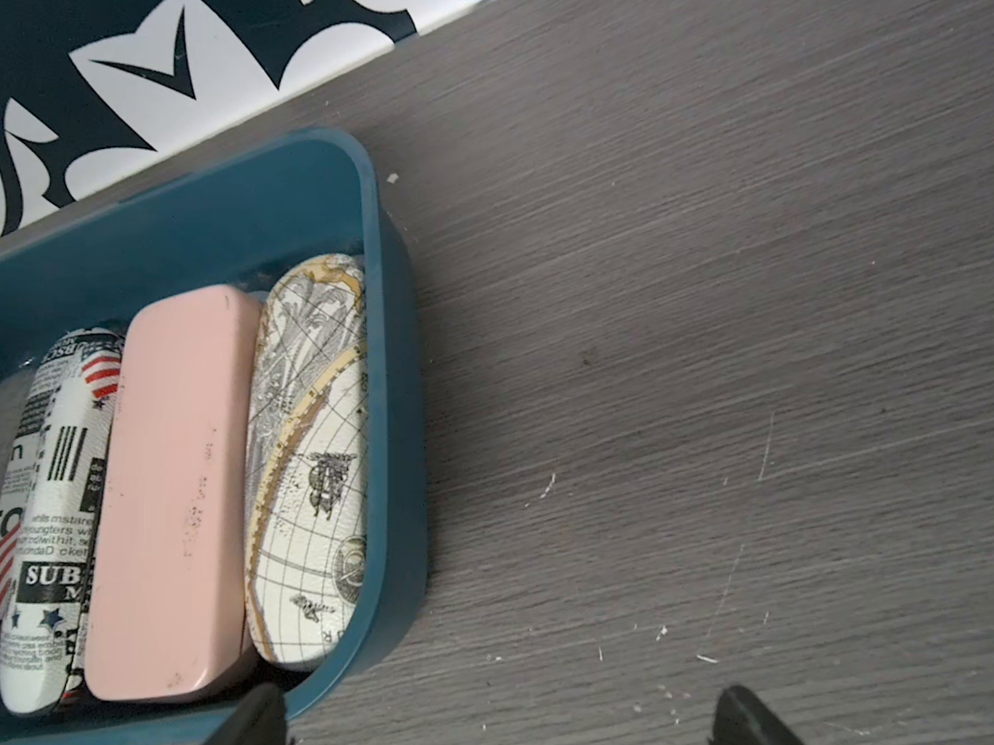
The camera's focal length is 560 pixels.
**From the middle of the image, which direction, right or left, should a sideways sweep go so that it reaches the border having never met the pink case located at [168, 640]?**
Right.

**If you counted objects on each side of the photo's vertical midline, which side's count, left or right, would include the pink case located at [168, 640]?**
Left.

